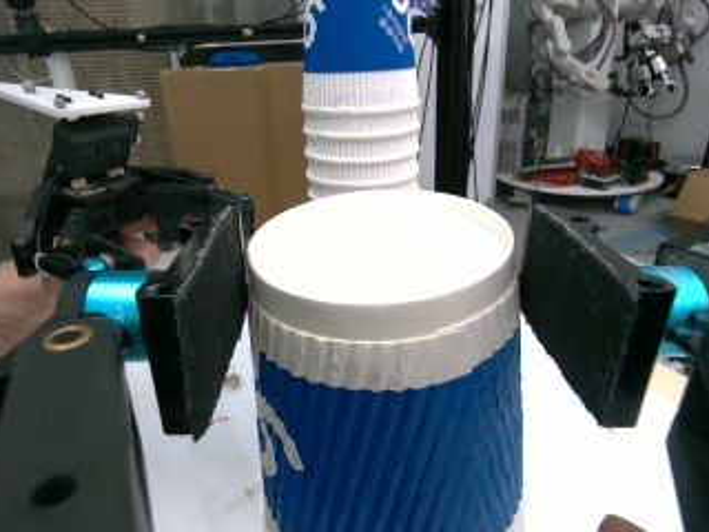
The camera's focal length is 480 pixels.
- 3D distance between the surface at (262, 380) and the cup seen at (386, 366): 3 cm
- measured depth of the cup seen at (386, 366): 8 cm
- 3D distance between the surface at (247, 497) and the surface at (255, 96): 172 cm
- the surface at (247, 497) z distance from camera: 37 cm
